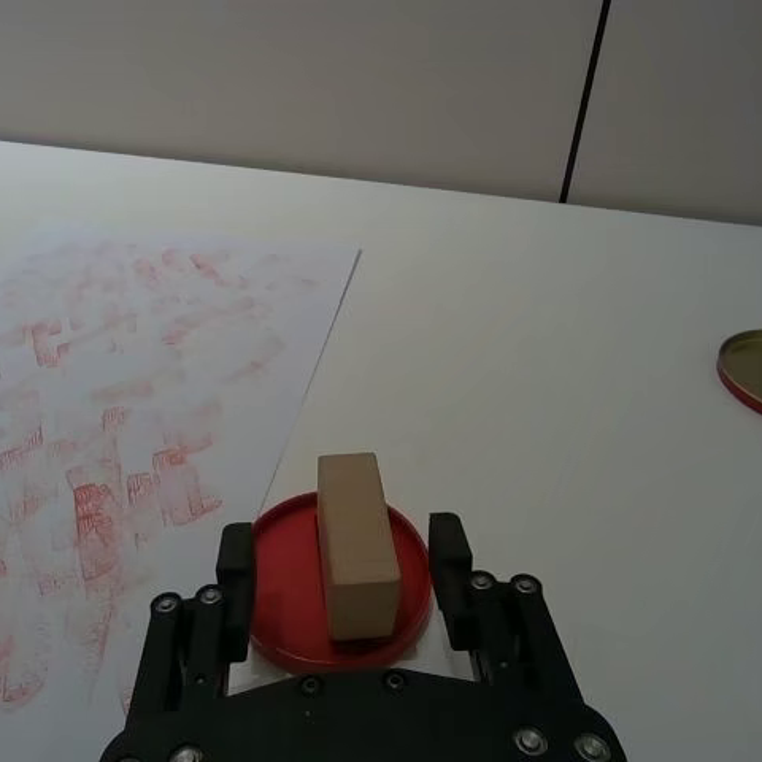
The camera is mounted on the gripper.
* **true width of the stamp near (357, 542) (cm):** 2.0
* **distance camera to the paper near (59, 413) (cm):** 27.4
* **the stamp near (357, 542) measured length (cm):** 5.2
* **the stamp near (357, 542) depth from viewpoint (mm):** 171
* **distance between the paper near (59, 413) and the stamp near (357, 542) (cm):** 16.6
